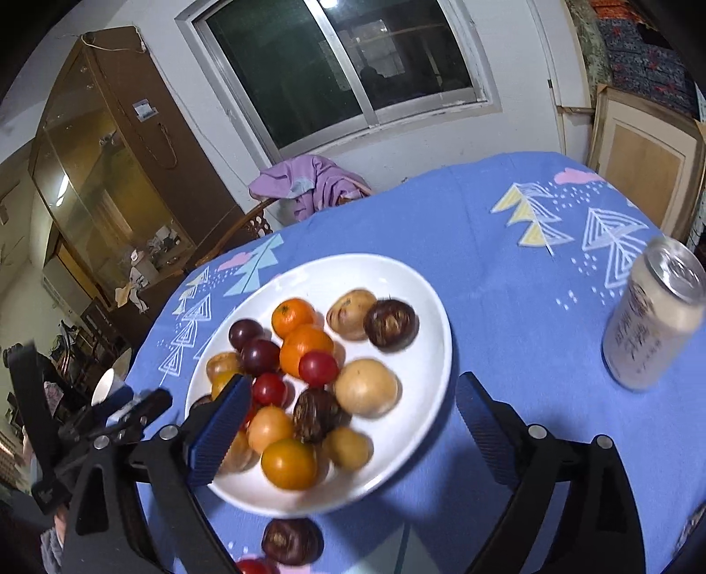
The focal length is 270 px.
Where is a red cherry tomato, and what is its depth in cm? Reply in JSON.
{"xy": [317, 367], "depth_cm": 17.6}
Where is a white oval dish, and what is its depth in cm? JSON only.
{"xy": [422, 367], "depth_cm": 18.4}
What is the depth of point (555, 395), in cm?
14.0
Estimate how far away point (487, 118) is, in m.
0.873
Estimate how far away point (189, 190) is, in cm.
100.1
